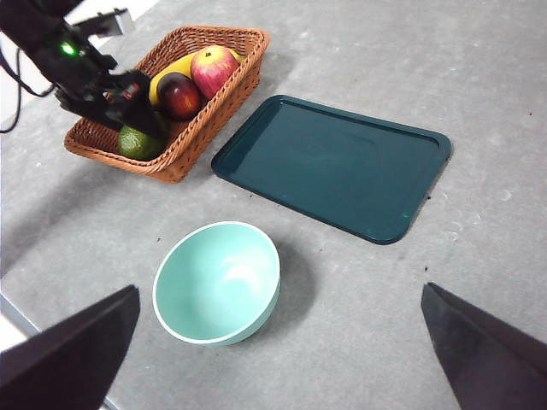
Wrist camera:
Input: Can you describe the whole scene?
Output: A wicker basket holding several pieces of produce, a dark green rectangular tray and an empty mint-green bowl sit on a grey tabletop. A black robotic gripper with a green light reaches into the basket at the upper left. Two dark, blurry gripper fingers show at the lower left and right edges of the view.
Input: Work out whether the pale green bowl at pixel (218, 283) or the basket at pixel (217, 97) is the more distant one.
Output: My answer is the basket.
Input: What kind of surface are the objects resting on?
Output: They are resting on a grey, speckled tabletop.
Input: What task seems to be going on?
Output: Handling fruit in a basket
